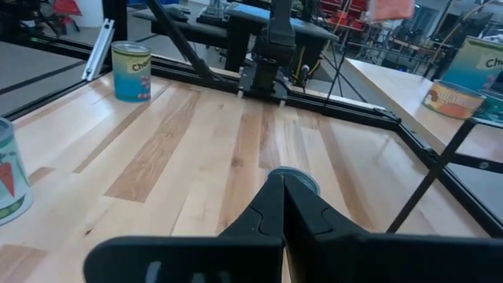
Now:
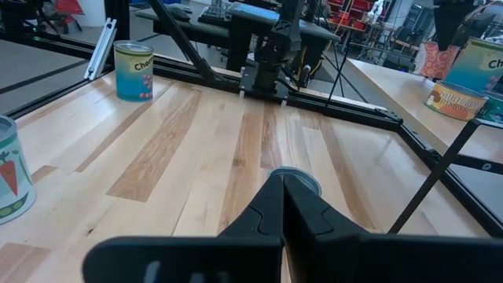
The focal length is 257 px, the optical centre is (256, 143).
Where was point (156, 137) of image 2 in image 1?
[154, 138]
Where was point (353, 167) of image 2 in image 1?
[351, 166]
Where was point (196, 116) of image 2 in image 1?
[195, 117]
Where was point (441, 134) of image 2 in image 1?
[439, 134]
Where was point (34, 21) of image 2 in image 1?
[32, 22]
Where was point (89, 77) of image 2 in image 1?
[86, 78]
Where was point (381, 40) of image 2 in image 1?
[380, 39]
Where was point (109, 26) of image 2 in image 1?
[107, 26]
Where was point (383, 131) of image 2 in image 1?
[382, 131]
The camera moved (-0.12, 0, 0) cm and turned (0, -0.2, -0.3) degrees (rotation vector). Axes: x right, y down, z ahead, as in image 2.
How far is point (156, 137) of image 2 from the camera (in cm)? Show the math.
In image 1: (154, 138)
Lens distortion: small
With the camera's turn undone = (154, 138) rotated by (0, 0.2, 0.3) degrees = (155, 137)
Parallax in x = 155 − 156 = -1 px, too small to triangulate
Estimated depth ≈ 40.7 cm
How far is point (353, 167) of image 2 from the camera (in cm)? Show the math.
In image 1: (351, 166)
Lens distortion: small
With the camera's turn undone = (351, 166) rotated by (0, 0.2, 0.3) degrees = (352, 167)
Parallax in x = 352 − 353 = -1 px, too small to triangulate
Estimated depth ≈ 46.4 cm
